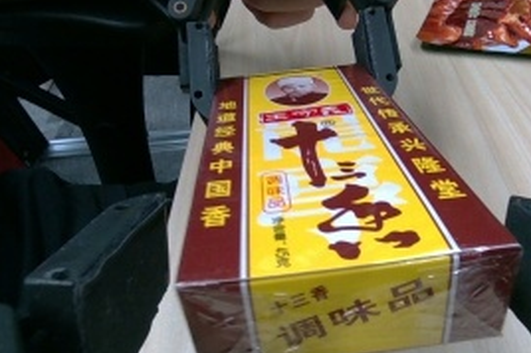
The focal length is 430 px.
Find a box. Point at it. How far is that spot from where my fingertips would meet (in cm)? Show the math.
Where the fingertips would meet: pixel (325, 209), depth: about 11.2 cm
Box: pixel (351, 258), depth: about 7.8 cm
Forward = object depth - fingertip depth = 7.8 - 11.2 = -3.4 cm
Right of the fingertips: about 0.2 cm
Down from the fingertips: about 0.7 cm
Straight-line distance = sqrt(forward^2 + right^2 + down^2) = sqrt((-3.4)^2 + 0.2^2 + 0.7^2) = 3.5 cm
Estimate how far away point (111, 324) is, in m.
0.072
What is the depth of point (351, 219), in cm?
8.7
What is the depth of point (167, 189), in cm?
34.2
